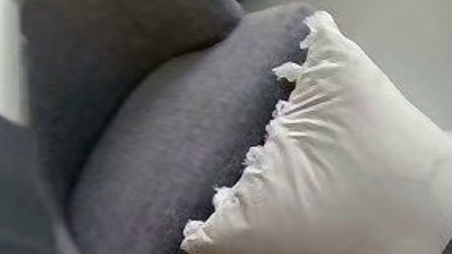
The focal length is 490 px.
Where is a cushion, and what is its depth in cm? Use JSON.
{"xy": [346, 201], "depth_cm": 73.5}
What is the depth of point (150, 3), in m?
1.062
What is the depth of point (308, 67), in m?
0.790
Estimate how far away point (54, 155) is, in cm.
127.2
